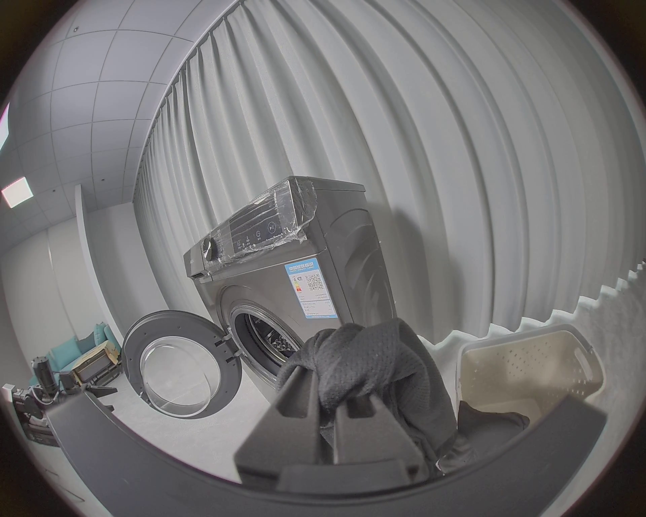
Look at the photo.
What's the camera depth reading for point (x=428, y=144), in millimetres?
The camera is 568 mm from point (x=428, y=144).
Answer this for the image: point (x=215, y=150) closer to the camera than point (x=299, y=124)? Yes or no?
no
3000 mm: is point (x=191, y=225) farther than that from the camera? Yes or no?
no
